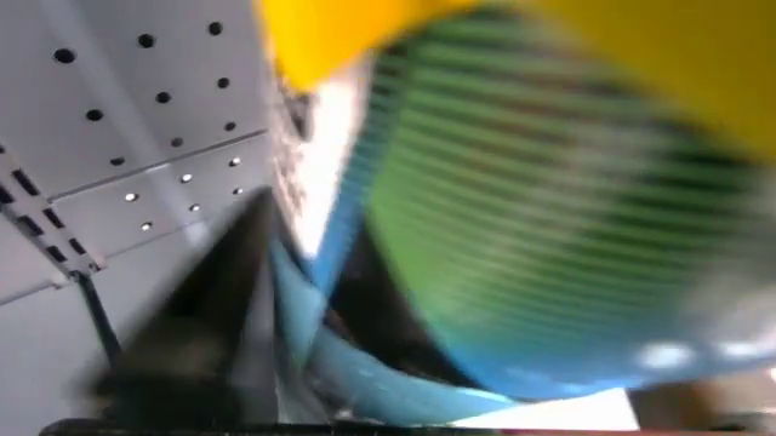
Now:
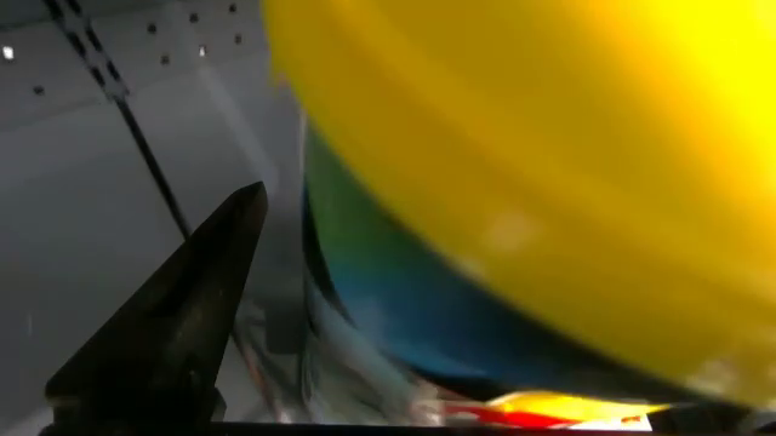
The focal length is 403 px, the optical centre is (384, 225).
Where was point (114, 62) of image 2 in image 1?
[79, 237]
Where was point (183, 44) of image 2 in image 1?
[171, 205]
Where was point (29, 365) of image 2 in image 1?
out of view
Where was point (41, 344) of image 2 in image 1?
out of view
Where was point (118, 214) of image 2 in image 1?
out of view
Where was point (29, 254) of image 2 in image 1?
out of view
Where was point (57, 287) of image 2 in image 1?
out of view
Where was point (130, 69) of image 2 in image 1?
[100, 241]
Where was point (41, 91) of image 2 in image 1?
out of view
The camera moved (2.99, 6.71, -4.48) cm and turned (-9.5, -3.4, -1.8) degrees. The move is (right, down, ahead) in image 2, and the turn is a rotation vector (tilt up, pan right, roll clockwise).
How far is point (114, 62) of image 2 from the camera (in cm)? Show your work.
Same point in image 1: (79, 237)
Lens distortion: small
Corrected for the turn = (79, 237) rotated by (9.5, 3.4, 1.8) degrees = (113, 162)
Disparity in y = 162 − 62 = 100 px
Pixels from centre = 162 − 225 = -63 px
Depth = (focal length × move down − pixels from centre × move ahead) / disparity = (403 × 6.71 − (-63) × (-4.48)) / 100 = (2704.13 − 282.24) / 100 = 2421.89 / 100 = 24.2 cm
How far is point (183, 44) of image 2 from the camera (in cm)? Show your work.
Same point in image 1: (171, 205)
Lens distortion: small
Corrected for the turn = (171, 205) rotated by (9.5, 3.4, 1.8) degrees = (198, 132)
Disparity in y = 132 − 44 = 88 px
Pixels from centre = 132 − 225 = -93 px
Depth = (focal length × move down − pixels from centre × move ahead) / disparity = (403 × 6.71 − (-93) × (-4.48)) / 88 = (2704.13 − 416.64) / 88 = 2287.49 / 88 = 26.0 cm
